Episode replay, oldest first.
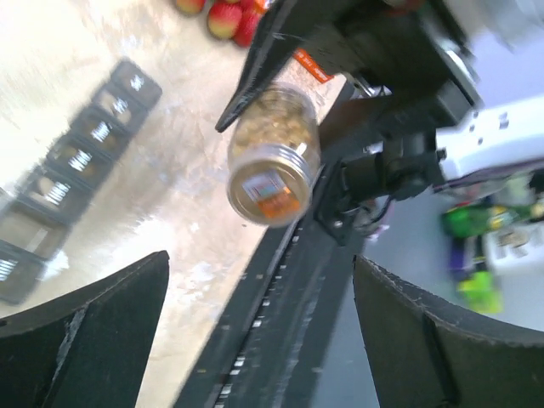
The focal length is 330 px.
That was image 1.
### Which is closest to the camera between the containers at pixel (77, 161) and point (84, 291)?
Point (84, 291).

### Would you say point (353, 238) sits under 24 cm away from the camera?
No.

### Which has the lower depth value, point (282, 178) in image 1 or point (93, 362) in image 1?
Point (93, 362) in image 1.

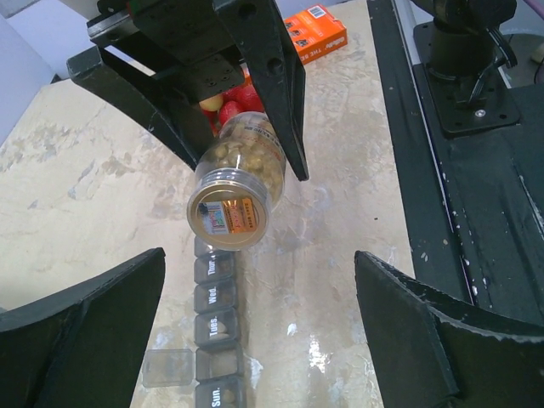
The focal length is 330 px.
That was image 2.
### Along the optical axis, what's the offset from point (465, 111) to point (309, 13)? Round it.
~17 cm.

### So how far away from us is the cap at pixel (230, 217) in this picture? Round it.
~16 cm.

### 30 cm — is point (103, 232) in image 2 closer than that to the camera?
No.

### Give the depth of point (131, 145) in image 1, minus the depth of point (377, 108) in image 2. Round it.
-11 cm.

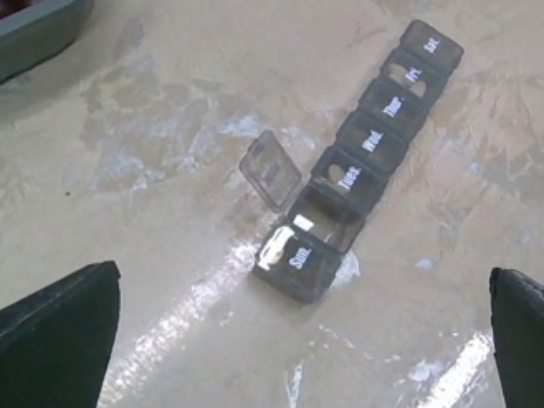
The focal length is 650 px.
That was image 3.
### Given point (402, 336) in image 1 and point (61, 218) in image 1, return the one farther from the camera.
Point (61, 218) in image 1.

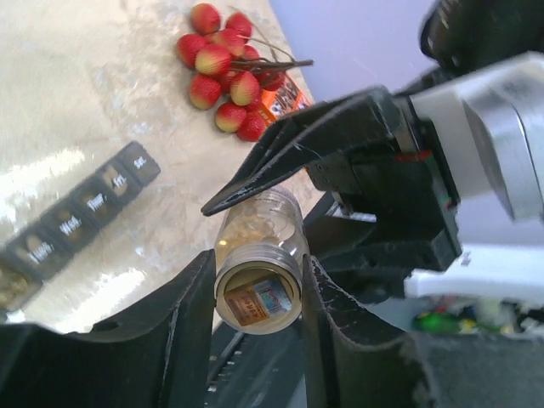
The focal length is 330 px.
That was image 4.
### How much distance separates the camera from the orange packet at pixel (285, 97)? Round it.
~51 cm.

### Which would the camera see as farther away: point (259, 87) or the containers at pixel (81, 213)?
Point (259, 87).

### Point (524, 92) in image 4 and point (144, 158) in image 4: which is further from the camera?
Point (144, 158) in image 4.

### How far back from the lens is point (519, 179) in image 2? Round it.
~29 cm.

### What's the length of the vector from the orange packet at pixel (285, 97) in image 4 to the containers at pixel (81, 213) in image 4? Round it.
~35 cm.

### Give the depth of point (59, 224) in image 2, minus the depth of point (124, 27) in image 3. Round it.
6 cm.

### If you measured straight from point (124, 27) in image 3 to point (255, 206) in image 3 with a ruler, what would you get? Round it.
~14 cm.

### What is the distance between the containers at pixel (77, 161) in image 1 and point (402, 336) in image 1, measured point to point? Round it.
~23 cm.

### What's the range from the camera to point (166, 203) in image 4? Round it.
~35 cm.

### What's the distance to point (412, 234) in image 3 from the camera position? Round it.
~37 cm.

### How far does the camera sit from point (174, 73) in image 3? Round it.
~39 cm.

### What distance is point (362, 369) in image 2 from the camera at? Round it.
~26 cm.

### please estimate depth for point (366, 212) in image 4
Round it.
~22 cm.

